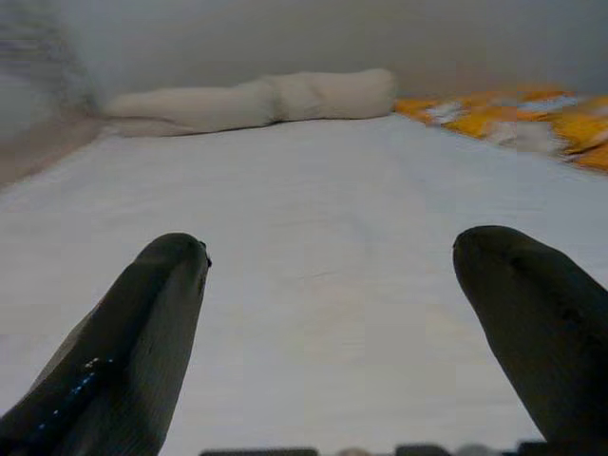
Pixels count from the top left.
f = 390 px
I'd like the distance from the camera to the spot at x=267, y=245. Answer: About 51.1 centimetres
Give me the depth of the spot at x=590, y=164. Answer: About 69.8 centimetres
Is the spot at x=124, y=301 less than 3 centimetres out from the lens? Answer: No
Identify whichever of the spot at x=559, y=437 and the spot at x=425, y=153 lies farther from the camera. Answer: The spot at x=425, y=153
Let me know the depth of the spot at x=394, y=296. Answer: About 40.1 centimetres
